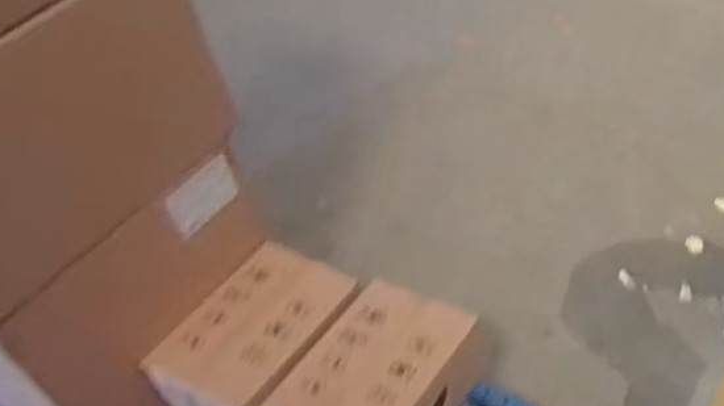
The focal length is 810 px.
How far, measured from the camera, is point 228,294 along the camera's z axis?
1.666 m

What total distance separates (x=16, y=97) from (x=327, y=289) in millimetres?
636

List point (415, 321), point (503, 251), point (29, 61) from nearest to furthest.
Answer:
point (29, 61)
point (415, 321)
point (503, 251)

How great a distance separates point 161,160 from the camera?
152.0 cm

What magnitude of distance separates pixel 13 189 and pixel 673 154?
155.5 centimetres

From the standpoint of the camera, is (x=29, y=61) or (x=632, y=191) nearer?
(x=29, y=61)

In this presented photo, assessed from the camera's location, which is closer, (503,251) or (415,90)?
(503,251)

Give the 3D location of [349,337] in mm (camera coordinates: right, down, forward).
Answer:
(-18, 248, 1529)

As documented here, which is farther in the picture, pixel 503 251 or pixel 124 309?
pixel 503 251

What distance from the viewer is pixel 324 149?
2249 mm

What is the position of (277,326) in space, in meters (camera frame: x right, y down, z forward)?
(-0.151, 0.238, 1.614)

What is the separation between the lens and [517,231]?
2072 mm

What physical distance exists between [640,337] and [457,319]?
1.746ft

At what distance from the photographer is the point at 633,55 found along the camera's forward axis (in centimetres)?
254.3

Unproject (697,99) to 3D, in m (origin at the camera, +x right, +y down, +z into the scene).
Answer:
(0.990, -0.320, 2.303)

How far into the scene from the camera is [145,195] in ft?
5.012

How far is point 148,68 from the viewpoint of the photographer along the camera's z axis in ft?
4.750

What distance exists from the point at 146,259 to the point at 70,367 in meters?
0.229

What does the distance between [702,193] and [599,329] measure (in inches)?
20.11

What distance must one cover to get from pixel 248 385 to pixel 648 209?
109.0cm

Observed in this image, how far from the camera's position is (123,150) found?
1.471 m

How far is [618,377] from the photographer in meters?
1.716

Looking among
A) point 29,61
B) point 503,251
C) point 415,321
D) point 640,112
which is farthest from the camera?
point 640,112
